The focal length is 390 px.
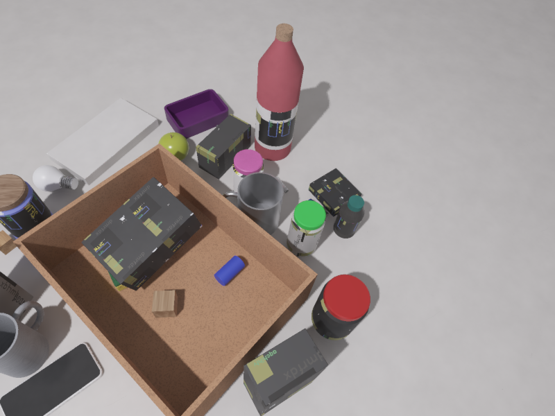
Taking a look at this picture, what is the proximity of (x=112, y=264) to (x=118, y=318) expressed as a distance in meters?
0.114

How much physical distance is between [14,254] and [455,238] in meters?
0.893

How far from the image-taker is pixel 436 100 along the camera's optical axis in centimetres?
107.9

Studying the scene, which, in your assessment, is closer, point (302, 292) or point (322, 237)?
point (302, 292)

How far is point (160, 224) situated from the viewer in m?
0.675

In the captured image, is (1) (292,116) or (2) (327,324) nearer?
(2) (327,324)

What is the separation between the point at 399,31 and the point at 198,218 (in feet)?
2.955

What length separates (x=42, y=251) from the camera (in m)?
0.692

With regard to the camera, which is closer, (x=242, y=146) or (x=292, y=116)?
(x=292, y=116)

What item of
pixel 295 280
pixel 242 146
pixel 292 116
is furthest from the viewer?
pixel 242 146

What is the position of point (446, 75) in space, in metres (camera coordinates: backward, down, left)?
(-1.140, -0.384, -0.491)

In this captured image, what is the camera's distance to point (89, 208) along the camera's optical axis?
71.8 centimetres

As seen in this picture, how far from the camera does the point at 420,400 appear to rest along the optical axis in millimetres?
670

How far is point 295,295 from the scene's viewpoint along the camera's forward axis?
2.058ft

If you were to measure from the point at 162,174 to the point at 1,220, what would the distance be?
0.960 ft

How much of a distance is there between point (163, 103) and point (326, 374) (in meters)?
0.738

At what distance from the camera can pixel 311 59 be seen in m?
1.131

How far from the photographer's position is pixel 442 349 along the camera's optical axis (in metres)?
0.719

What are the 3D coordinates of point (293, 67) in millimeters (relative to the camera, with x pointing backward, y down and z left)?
(-721, -258, -30)

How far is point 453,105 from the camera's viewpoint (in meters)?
1.074

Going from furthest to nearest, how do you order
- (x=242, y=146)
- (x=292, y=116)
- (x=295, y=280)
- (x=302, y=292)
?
(x=242, y=146), (x=292, y=116), (x=295, y=280), (x=302, y=292)

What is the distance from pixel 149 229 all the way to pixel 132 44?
2.264 ft

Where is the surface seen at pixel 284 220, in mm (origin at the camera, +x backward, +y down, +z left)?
(-838, 27, -16)
